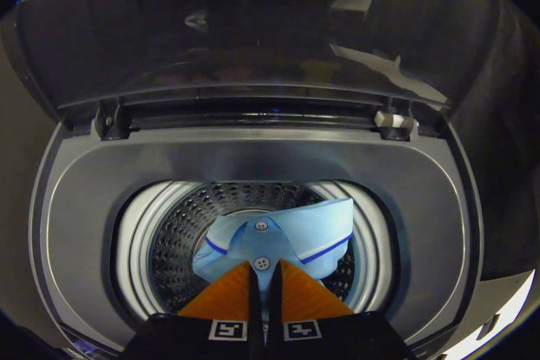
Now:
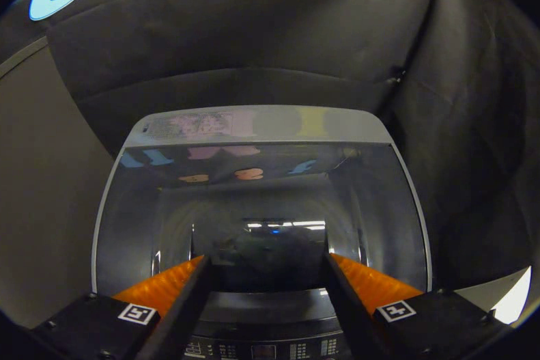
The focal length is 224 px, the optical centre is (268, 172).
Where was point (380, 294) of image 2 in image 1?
on the gripper
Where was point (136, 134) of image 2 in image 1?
moved
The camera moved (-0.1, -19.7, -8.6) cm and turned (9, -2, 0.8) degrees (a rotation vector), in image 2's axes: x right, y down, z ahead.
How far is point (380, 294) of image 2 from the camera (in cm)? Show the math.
Match in image 1: it moves with the camera, so can't triangulate
Depth by eye: about 9.0 cm
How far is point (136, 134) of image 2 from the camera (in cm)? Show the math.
Match in image 1: it moved, so can't triangulate
Depth by eye: about 27.7 cm
